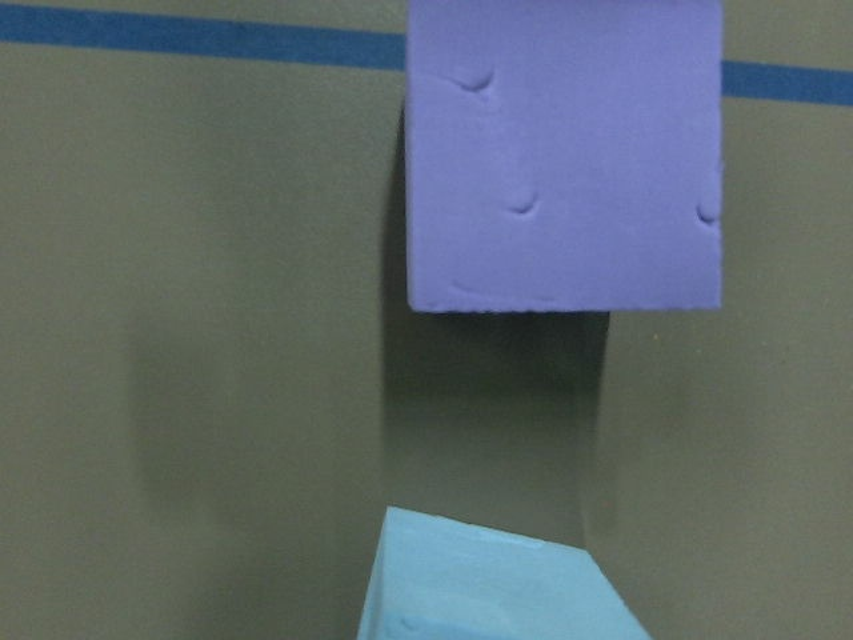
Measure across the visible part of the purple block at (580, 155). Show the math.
Actual span ≈ 7.1 cm
Edge pixels: (407, 155), (720, 155)
Span in pixels = 720 − 407 = 313 px
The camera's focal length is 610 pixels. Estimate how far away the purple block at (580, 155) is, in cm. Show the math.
Depth = focal length × actual span ÷ span in pixels = 610 × 7.1 ÷ 313 = 13.8 cm
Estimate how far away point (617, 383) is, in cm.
20.4
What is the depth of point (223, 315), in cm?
19.7
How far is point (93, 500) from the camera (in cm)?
19.7
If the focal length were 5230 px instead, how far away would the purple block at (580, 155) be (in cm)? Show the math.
Depth = focal length × actual span ÷ span in pixels = 5230 × 7.1 ÷ 313 = 118.6 cm
